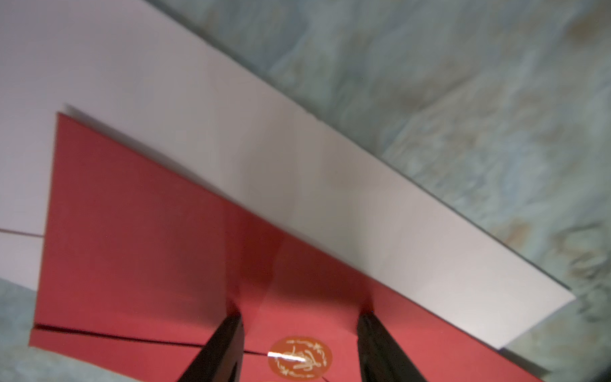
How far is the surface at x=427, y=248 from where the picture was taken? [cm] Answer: 8.1 cm
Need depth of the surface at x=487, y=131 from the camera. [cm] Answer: 6.6 cm
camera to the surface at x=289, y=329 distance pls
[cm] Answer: 10.2 cm
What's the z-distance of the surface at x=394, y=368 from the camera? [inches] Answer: 2.5 in
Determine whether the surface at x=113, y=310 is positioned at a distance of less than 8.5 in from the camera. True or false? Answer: True
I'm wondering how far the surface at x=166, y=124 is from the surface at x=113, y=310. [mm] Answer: 89 mm
